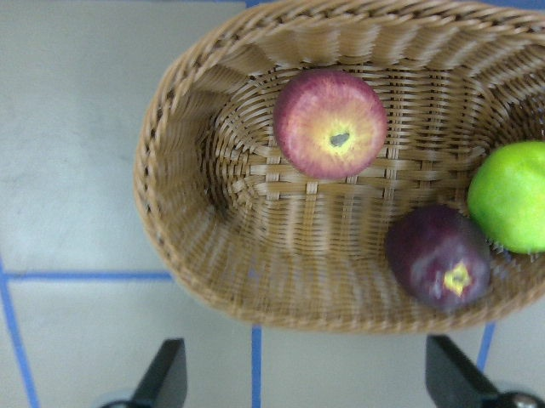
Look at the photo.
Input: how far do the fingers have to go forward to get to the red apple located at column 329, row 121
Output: Moving straight along its axis, the tool tip reaches the level of the red apple located at column 329, row 121 after 10.4 cm.
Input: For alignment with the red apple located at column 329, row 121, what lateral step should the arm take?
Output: The left-right offset of the red apple located at column 329, row 121 with respect to the end effector is 2.3 cm to the right.
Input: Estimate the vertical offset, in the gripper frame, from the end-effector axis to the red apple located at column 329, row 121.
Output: Seen from the wrist camera, the red apple located at column 329, row 121 sits off the gripper axis vertically, at 10.0 cm up.
